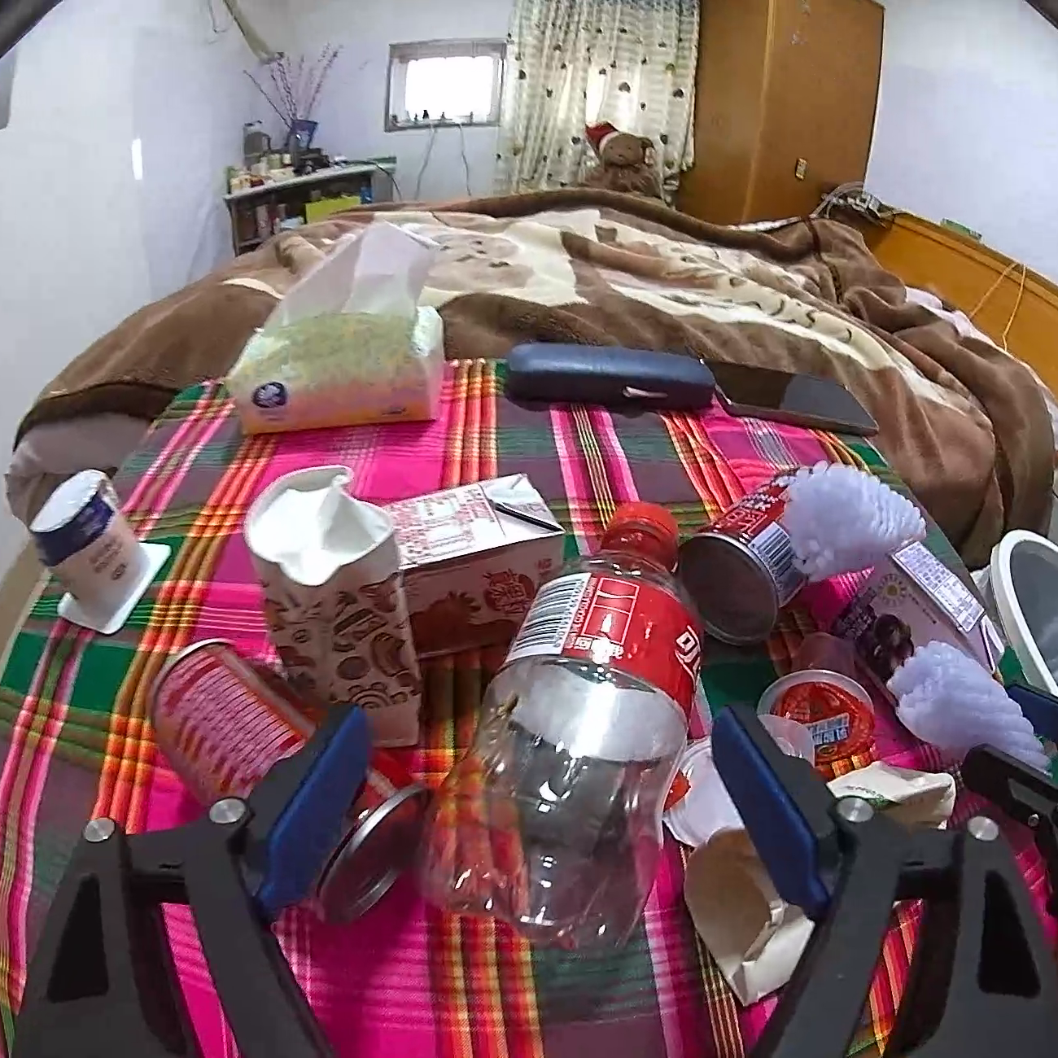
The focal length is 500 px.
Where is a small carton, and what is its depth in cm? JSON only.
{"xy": [474, 563], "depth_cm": 16.1}
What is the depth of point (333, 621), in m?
0.131
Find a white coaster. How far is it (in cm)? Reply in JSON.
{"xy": [153, 560], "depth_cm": 20.5}
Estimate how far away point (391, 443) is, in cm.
28.2
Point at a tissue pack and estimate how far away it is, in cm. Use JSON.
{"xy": [347, 351], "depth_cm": 26.7}
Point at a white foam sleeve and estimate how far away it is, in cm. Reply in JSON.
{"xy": [845, 519], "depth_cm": 15.4}
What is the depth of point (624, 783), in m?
0.107
